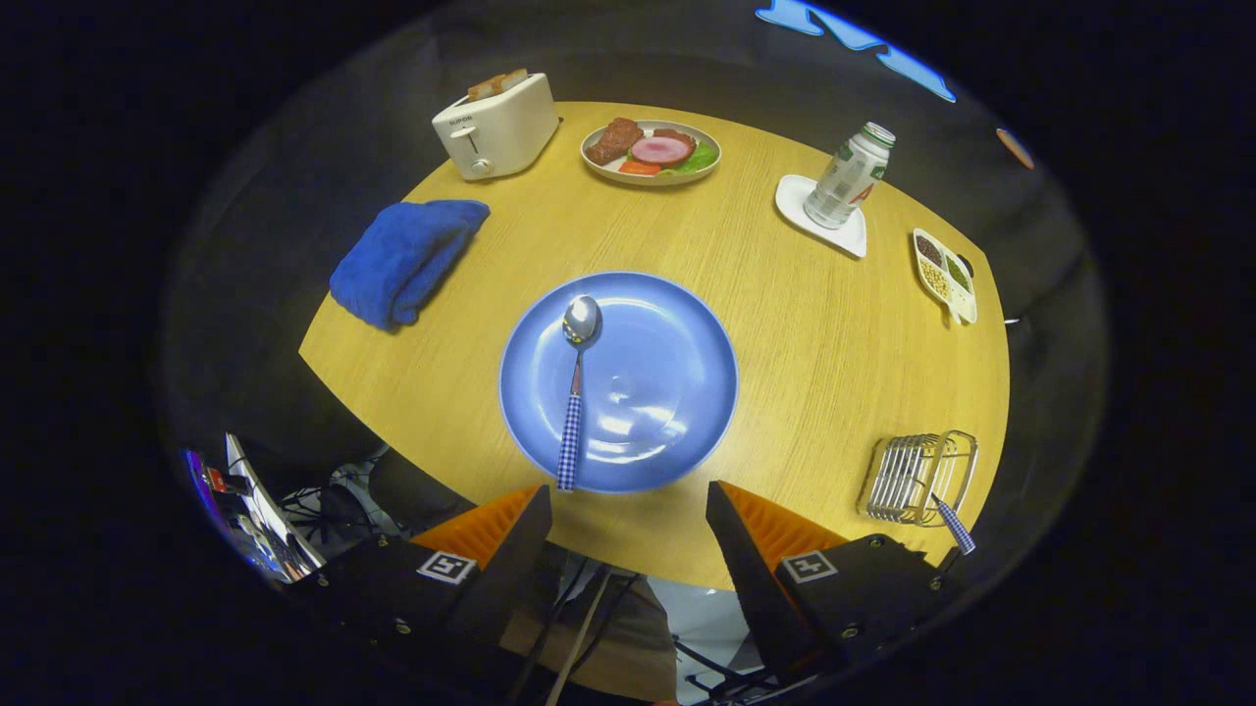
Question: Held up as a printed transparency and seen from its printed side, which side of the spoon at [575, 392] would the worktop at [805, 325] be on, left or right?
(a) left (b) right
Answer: (b)

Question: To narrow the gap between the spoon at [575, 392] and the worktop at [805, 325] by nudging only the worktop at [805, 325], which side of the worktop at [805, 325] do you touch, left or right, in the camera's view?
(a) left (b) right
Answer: (b)

